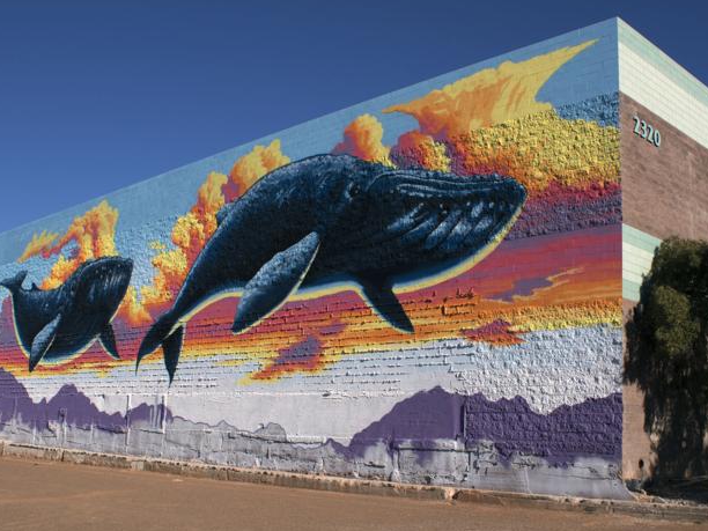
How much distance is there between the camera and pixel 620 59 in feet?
42.0

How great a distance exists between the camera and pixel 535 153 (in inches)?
528

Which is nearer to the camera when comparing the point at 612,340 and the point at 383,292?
the point at 612,340

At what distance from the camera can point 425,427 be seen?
13963 millimetres

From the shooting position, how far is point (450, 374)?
13.8 metres

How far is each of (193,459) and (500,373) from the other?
827 cm

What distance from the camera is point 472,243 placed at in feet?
45.7

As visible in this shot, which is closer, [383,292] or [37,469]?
[383,292]

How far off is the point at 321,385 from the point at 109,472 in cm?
561

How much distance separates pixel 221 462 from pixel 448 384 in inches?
246

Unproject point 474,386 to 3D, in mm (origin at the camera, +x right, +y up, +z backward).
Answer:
(1930, -1940, -13421)

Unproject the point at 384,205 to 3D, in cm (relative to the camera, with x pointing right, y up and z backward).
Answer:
(56, 111, -1542)

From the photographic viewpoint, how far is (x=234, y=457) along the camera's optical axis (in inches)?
687

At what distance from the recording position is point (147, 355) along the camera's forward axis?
20.4m

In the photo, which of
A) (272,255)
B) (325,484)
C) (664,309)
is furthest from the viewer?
(272,255)

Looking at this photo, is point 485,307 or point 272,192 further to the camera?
point 272,192

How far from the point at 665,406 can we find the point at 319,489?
19.2ft

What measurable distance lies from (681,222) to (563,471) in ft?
15.7

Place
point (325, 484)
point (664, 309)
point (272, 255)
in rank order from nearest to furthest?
point (664, 309)
point (325, 484)
point (272, 255)

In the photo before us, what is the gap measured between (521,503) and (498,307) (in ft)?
10.1

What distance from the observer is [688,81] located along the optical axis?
14527mm

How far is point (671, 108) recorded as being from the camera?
14.0 metres

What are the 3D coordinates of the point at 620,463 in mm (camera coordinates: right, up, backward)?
(3648, -2707, -11552)
